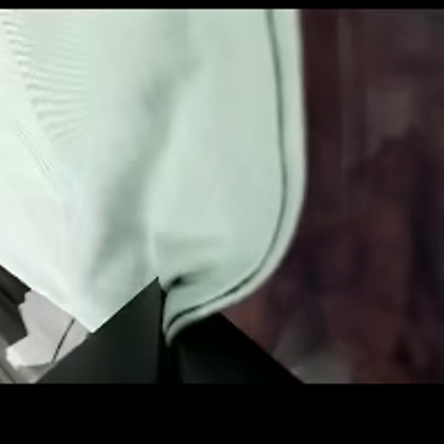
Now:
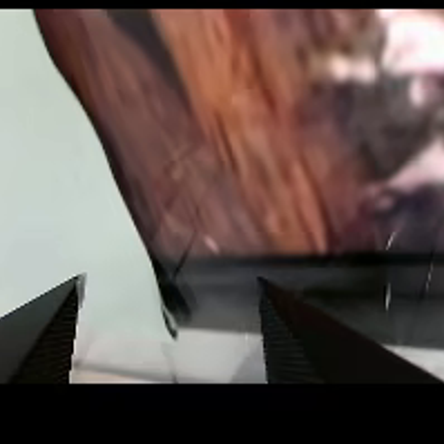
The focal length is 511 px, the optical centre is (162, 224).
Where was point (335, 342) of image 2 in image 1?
on the gripper
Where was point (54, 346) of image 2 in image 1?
on the gripper
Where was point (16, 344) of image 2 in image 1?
on the gripper
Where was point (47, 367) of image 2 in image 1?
on the gripper
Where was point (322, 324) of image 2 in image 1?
on the gripper
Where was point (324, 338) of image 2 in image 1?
on the gripper
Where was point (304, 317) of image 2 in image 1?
on the gripper
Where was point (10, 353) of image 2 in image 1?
on the gripper
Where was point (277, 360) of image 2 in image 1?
on the gripper
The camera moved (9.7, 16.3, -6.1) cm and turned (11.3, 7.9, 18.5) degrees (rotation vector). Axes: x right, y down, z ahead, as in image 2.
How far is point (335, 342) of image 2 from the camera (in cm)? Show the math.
In image 1: it moves with the camera, so can't triangulate
Estimated depth ≈ 12.2 cm
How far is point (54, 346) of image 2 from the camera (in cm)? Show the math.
In image 1: it moves with the camera, so can't triangulate
Estimated depth ≈ 14.2 cm
